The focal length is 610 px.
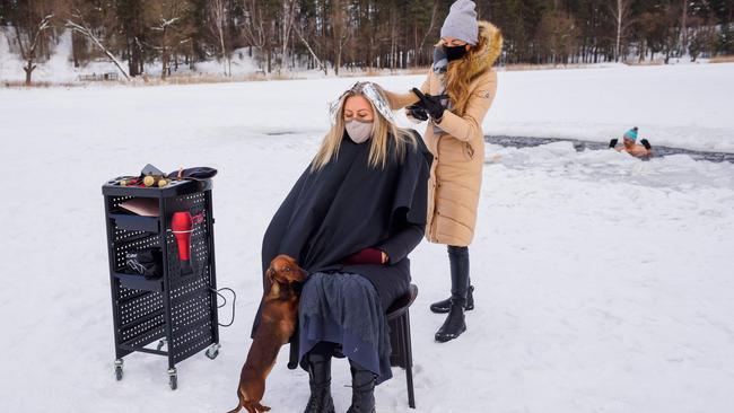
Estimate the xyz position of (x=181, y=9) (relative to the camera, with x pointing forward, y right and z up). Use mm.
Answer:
(37594, -11376, 12068)

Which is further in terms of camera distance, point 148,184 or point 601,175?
point 601,175

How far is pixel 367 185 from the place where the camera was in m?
2.58

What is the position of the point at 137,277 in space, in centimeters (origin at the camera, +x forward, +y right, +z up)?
(278, -104, -32)

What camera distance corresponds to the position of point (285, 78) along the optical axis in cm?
3014

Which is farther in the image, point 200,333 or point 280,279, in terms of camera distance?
point 200,333

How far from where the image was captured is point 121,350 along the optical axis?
114 inches

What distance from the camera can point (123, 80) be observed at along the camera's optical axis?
103ft

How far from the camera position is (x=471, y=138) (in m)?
3.11

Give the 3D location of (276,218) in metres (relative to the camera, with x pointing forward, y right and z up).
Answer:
(2.71, -0.40, -0.05)

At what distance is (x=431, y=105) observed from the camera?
2.88 meters

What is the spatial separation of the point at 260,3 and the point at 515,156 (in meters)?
37.2

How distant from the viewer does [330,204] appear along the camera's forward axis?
2613 millimetres

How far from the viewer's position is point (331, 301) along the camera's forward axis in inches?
91.2

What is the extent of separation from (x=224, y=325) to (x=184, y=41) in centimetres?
3851

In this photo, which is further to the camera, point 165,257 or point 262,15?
point 262,15

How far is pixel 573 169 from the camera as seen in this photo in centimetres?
799

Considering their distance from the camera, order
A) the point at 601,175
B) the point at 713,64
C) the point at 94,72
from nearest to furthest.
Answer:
the point at 601,175 < the point at 713,64 < the point at 94,72

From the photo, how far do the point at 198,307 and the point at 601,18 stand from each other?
182 feet

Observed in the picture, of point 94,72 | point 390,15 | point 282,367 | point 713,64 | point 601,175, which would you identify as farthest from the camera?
point 390,15

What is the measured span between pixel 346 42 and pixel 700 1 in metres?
29.4

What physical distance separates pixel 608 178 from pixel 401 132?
17.7 ft

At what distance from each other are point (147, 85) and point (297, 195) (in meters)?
25.3
